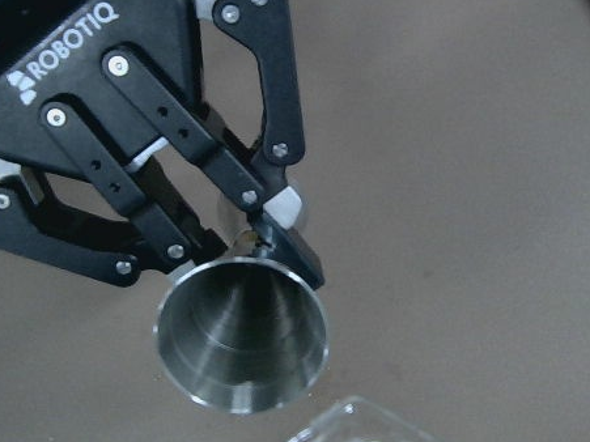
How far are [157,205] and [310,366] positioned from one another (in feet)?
0.225

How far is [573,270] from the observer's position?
33.7 cm

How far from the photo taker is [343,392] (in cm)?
34.3

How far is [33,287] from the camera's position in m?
0.362

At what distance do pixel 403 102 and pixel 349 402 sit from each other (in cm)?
17.4

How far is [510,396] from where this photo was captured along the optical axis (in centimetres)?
33.5

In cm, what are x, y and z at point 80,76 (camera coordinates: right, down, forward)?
(-6.0, -4.1, 17.0)

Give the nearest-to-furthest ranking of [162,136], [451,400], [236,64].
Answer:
[162,136], [451,400], [236,64]

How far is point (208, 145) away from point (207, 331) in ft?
0.205

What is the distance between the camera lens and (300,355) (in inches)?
7.61

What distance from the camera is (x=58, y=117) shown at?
172 millimetres

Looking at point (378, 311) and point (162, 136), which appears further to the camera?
point (378, 311)

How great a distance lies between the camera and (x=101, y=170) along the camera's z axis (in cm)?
18.0

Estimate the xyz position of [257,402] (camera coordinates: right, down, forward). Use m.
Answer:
(-0.012, 0.056, 0.188)

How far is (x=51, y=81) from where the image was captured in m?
0.169

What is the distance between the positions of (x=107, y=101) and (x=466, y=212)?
0.230 m

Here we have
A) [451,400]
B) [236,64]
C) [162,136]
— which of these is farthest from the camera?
[236,64]

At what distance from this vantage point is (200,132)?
179mm

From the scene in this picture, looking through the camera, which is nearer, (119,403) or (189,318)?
(189,318)

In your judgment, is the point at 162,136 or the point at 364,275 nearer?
the point at 162,136

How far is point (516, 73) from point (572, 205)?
8.2 centimetres

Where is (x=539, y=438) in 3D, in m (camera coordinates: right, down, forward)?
(0.134, 0.120, 0.333)

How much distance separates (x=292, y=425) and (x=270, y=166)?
0.664 feet
